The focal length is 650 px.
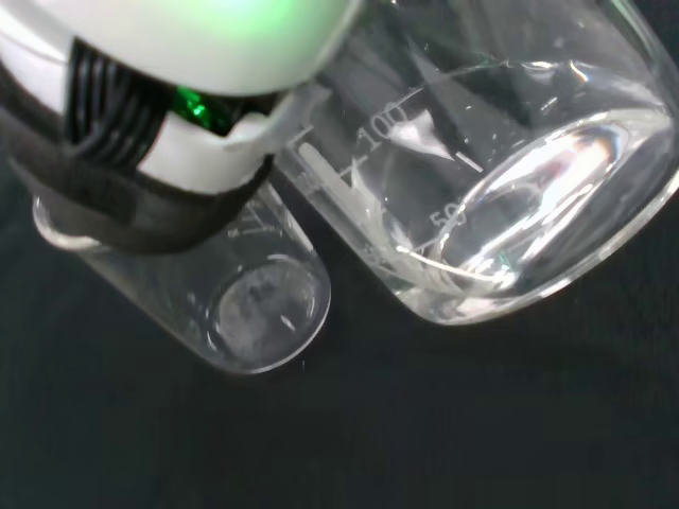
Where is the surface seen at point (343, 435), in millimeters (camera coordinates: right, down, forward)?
(0, 65, 234)

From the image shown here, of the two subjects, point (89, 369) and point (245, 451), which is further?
point (89, 369)

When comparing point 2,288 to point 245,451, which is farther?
point 2,288

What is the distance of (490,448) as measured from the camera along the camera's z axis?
21.3 centimetres

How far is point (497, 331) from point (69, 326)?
0.674 feet

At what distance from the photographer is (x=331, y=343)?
0.258 meters

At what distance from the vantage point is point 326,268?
0.280 m

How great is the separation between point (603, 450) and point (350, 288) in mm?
113

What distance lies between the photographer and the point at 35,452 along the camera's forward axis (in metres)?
0.280

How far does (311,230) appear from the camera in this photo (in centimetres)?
29.6

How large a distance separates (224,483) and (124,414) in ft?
0.202

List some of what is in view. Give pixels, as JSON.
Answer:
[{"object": "table beaker", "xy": [233, 285]}, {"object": "held beaker", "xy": [499, 179]}]

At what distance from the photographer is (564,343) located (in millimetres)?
224

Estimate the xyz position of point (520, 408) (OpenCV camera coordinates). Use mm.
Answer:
(59, 51, 217)

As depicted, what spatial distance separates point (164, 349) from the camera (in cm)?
28.7

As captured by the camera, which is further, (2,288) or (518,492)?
(2,288)

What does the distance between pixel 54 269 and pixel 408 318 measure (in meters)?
0.203

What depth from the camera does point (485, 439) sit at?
0.215 meters
